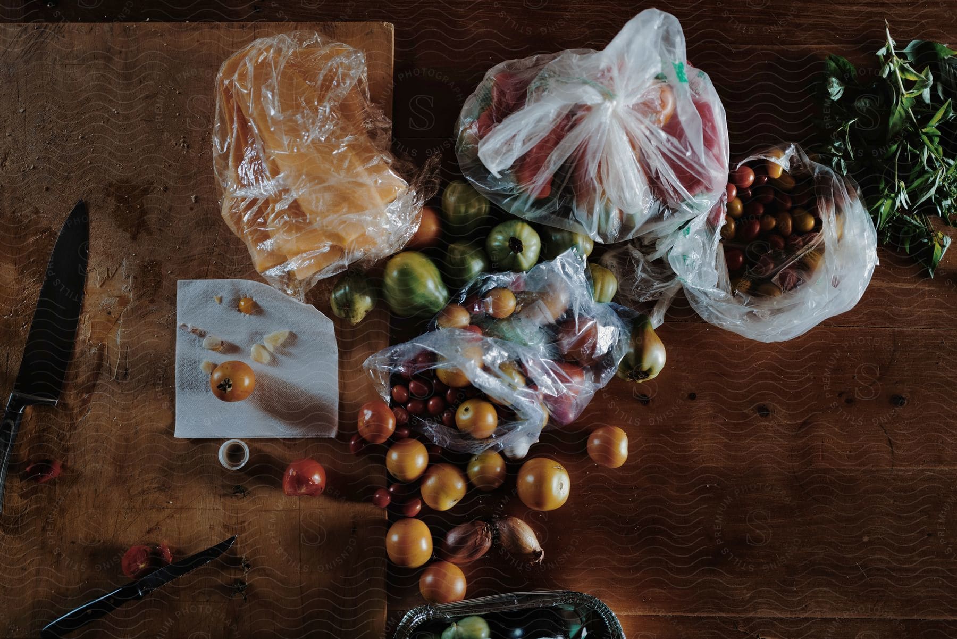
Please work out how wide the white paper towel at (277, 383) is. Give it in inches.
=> About 6.3 inches.
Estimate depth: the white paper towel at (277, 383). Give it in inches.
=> About 28.0 inches.
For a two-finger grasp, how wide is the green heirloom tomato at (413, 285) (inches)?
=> About 2.6 inches.
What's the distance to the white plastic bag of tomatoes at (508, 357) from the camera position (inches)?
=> About 26.5 inches.
